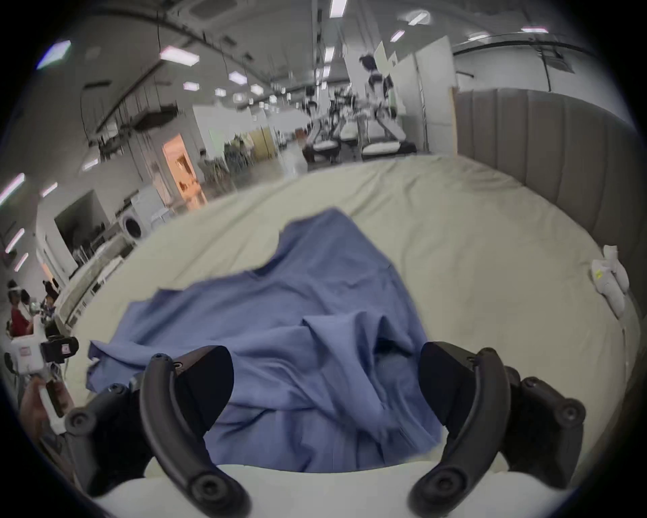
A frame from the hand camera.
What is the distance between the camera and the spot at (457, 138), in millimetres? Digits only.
683

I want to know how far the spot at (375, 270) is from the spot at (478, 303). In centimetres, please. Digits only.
13.8

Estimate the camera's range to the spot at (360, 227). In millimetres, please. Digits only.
342

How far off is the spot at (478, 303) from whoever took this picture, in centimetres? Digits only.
16.5

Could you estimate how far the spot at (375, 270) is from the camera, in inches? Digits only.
9.8

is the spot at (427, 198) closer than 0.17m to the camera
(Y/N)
N

